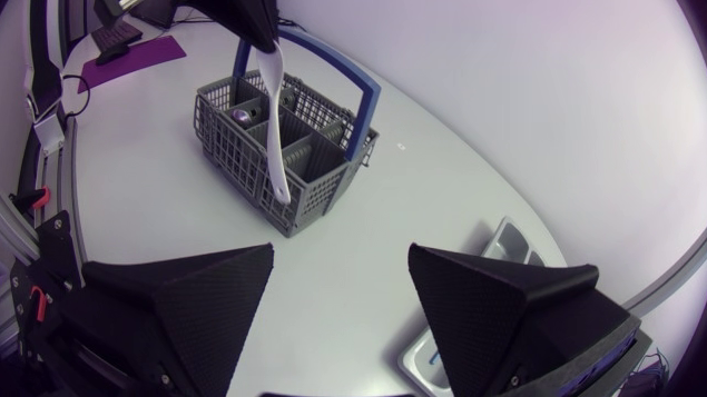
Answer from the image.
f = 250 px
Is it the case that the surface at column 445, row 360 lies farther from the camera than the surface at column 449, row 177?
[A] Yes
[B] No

B

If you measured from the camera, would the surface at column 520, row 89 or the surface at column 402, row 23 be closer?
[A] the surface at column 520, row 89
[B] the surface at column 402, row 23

A

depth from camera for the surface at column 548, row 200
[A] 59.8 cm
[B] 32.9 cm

A

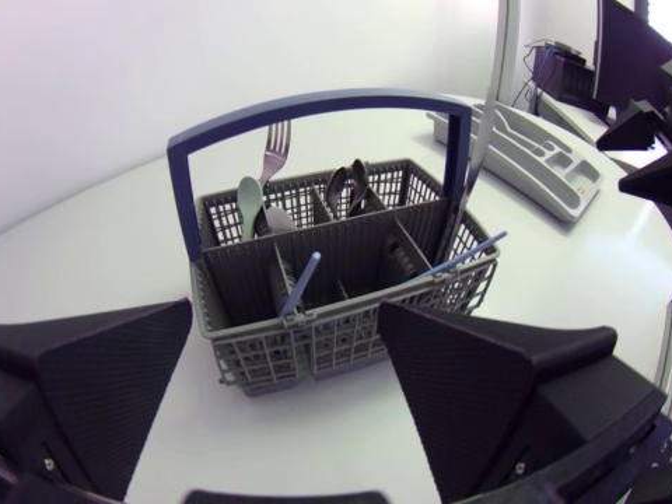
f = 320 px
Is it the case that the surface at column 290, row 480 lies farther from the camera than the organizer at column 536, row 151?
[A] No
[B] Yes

A

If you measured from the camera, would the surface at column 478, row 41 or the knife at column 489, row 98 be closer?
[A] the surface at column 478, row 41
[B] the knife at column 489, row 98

B

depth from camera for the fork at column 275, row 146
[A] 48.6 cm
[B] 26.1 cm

B

